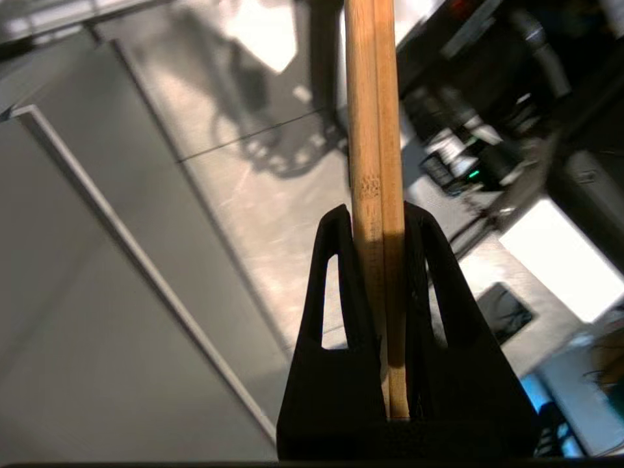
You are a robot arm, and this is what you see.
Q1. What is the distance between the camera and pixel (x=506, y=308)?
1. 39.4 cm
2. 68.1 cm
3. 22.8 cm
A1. 1

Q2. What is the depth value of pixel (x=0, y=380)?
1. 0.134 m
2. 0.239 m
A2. 2

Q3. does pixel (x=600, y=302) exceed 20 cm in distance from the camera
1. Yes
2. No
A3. 1

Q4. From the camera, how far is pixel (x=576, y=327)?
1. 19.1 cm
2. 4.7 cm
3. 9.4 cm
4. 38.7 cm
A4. 4

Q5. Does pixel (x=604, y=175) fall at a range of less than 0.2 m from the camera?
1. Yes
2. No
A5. 2

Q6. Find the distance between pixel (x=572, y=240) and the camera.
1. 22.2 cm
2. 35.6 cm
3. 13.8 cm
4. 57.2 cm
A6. 2

